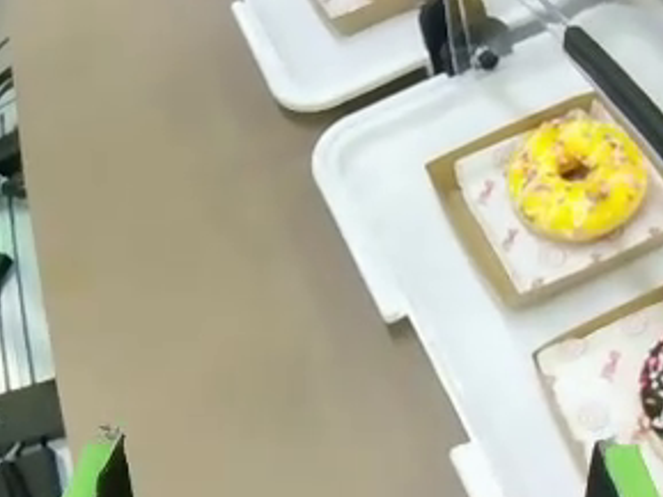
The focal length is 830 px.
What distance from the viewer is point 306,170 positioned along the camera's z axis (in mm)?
649

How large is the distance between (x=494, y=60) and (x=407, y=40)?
0.112m

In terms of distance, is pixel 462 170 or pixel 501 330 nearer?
pixel 501 330

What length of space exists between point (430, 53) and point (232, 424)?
1.053 ft

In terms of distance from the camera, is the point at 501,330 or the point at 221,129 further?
the point at 221,129

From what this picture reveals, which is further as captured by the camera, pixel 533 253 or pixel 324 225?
pixel 324 225

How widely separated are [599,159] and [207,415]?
1.031ft

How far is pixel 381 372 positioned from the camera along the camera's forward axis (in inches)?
21.01

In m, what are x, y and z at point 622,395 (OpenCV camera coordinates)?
(0.172, 0.087, 0.468)

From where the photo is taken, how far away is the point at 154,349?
59.2cm

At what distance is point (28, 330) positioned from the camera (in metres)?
0.829

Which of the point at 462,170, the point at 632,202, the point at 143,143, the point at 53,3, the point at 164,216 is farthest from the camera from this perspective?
the point at 53,3

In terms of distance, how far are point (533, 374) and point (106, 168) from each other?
1.362 ft

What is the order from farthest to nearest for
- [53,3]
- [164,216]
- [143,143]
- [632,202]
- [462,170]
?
1. [53,3]
2. [143,143]
3. [164,216]
4. [462,170]
5. [632,202]

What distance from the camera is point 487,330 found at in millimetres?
524

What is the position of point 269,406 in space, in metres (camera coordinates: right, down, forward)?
(-0.041, 0.104, 0.541)

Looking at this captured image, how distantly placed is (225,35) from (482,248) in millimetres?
360

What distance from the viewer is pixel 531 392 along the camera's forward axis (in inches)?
19.34

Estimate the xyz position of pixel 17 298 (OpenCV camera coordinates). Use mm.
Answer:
(-342, 55, 863)

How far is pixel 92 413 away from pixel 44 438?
195 mm

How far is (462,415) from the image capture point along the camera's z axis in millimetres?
481

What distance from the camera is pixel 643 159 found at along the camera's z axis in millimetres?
533

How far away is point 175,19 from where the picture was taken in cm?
81.3
